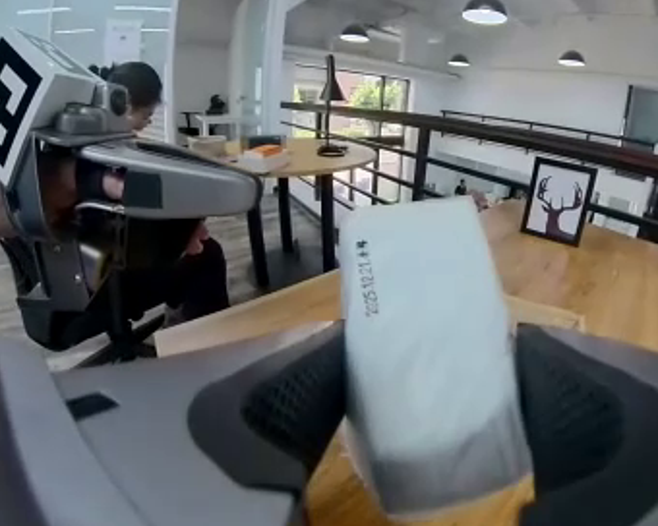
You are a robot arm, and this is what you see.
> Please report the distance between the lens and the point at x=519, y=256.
2 feet
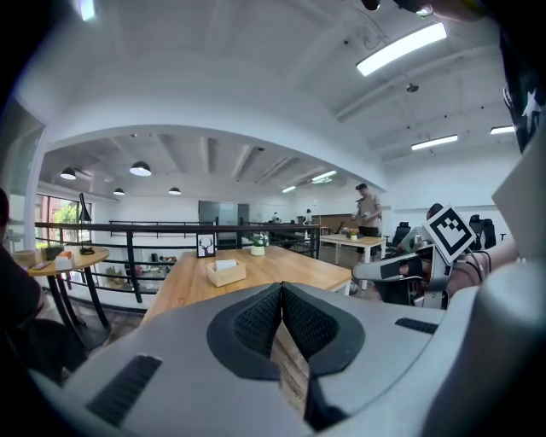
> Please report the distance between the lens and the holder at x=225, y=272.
2 feet
